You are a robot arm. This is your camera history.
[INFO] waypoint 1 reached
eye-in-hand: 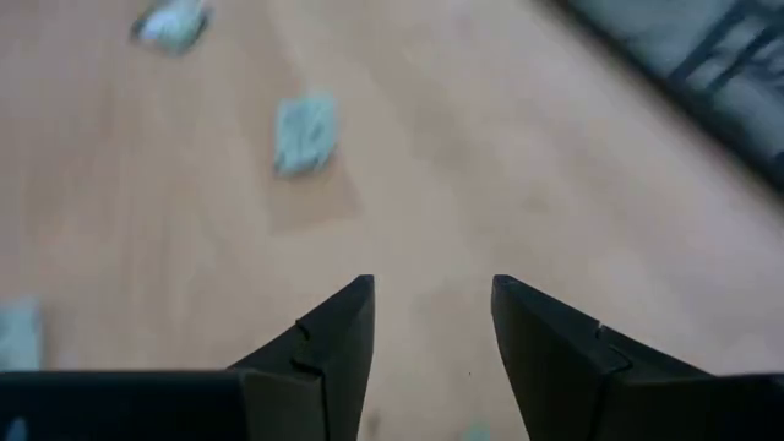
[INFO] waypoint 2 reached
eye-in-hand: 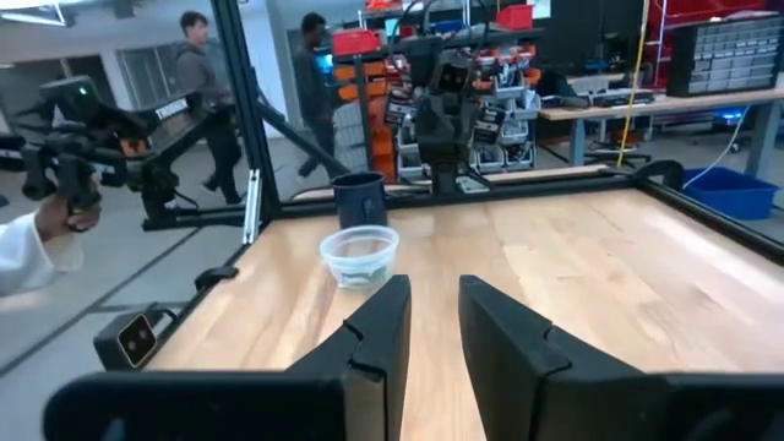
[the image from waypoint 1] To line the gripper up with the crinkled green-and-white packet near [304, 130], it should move 6.2 centimetres to the left and 2.7 centimetres up.
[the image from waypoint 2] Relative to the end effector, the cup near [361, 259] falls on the left.
